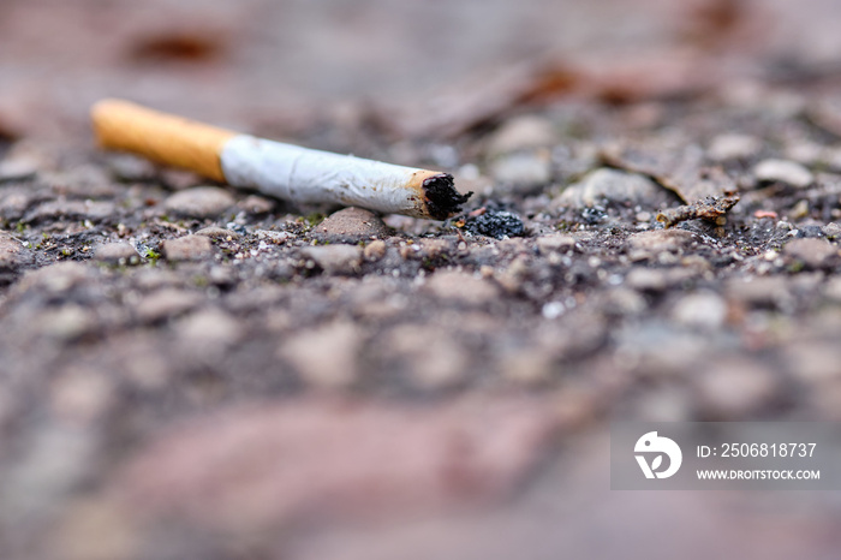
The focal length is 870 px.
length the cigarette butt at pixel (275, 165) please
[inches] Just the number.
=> 2.7
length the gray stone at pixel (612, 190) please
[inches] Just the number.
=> 0.8
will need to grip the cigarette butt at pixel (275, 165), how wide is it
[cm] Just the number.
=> 0.9
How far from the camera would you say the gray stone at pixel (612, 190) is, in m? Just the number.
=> 0.154
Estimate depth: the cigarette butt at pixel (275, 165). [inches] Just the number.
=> 6.0
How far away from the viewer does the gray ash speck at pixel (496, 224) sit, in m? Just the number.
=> 0.142
